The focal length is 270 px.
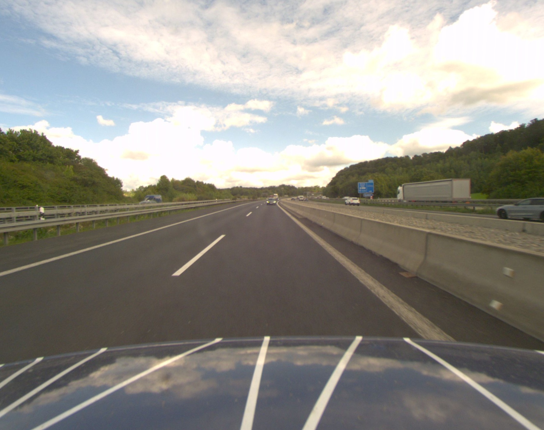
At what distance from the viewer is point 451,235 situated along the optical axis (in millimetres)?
6680

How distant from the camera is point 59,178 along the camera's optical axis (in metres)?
40.7

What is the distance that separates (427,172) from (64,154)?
292 ft

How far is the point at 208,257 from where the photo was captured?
25.8 feet

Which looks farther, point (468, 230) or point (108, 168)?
point (108, 168)

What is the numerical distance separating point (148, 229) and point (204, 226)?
3.05m

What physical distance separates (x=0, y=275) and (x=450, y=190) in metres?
46.0

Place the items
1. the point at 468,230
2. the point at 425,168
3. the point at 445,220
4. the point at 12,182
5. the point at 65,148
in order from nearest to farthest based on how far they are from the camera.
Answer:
1. the point at 468,230
2. the point at 445,220
3. the point at 12,182
4. the point at 65,148
5. the point at 425,168

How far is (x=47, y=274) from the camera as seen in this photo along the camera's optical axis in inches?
248

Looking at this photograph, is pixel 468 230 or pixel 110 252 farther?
pixel 110 252

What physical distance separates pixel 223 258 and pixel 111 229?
10521 mm

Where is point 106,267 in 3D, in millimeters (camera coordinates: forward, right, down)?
(6921, -4213, 1317)

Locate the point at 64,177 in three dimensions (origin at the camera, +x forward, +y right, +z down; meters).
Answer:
(42.00, -32.70, -5.89)

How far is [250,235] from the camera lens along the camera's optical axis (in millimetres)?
11996

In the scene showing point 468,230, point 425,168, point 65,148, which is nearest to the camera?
point 468,230

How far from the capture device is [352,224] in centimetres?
936

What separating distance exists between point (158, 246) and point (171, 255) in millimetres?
1688

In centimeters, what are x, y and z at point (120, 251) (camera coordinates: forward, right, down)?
(896, -503, 118)

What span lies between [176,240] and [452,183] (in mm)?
40768

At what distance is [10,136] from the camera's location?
41339mm

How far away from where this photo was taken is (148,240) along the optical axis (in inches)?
441

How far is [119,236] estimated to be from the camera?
12418 millimetres

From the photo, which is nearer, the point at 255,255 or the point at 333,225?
the point at 255,255
